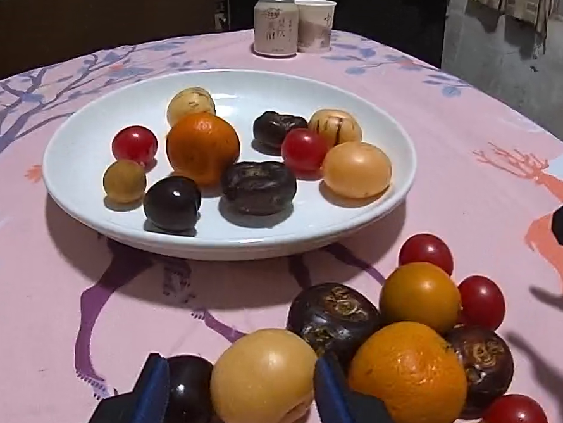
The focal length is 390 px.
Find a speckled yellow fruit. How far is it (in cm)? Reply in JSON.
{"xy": [261, 381], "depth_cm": 11.9}
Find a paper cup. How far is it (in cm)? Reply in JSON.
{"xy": [314, 12], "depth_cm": 47.8}
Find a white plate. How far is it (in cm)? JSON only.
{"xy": [78, 152], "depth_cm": 25.7}
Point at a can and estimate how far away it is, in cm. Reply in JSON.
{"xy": [275, 15], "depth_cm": 46.0}
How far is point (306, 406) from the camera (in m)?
0.129
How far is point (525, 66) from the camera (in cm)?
107.5
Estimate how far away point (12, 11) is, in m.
0.899
